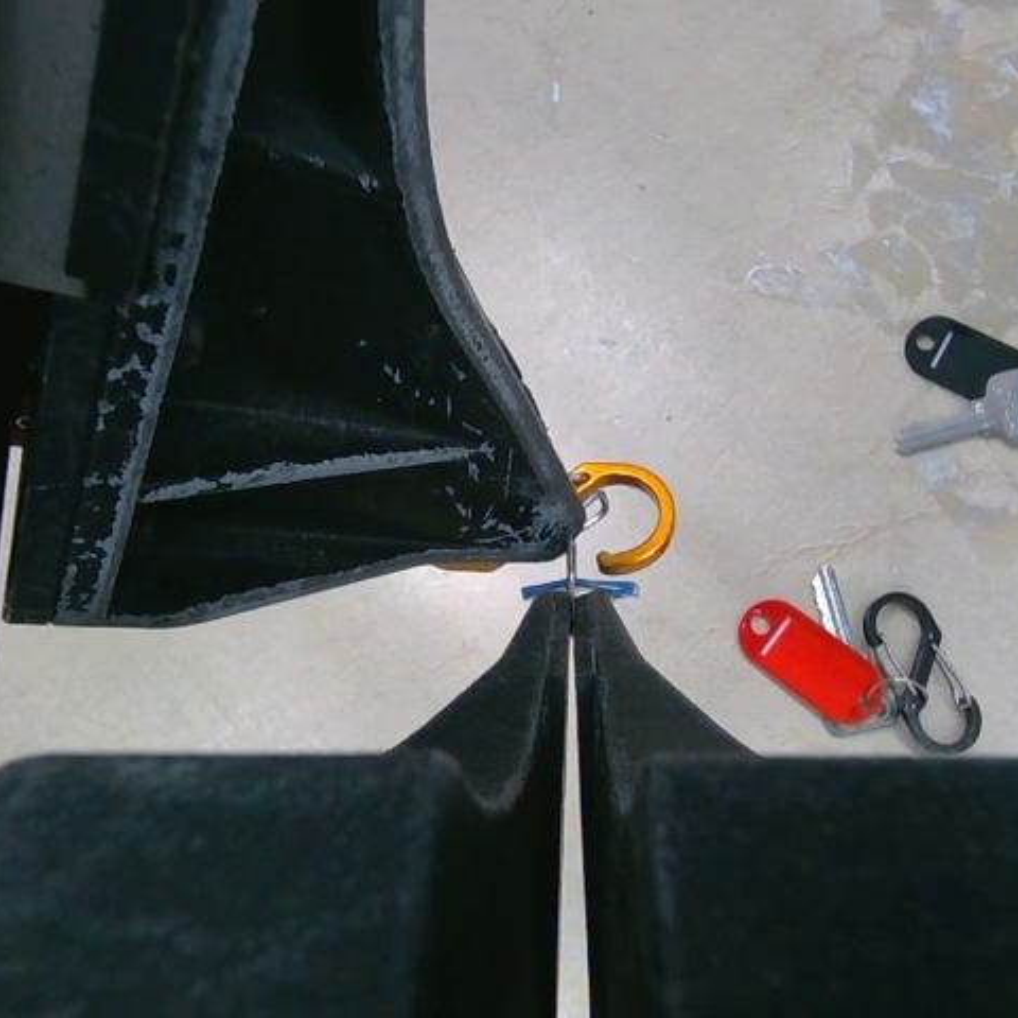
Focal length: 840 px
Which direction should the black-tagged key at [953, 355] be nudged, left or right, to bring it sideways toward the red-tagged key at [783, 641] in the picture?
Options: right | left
left
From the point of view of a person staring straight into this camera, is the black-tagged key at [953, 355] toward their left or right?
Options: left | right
left
